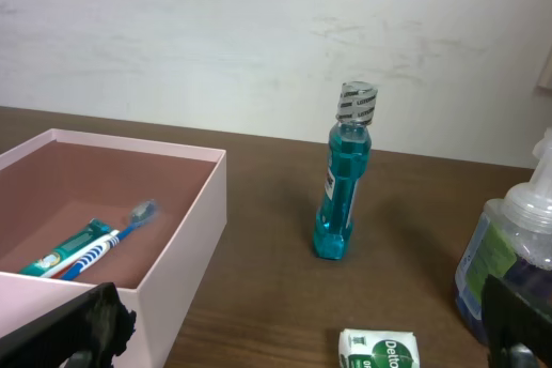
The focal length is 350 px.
Centering the tool tip on the soap bar calls for a sideways translation of 5.7 cm right.
Along the gripper's pointing direction, the soap bar lies ahead of the fingertips by 9.8 cm.
The forward distance from the fingertips along the approach axis to the blue bottle at x=348, y=137 is 21.4 cm.
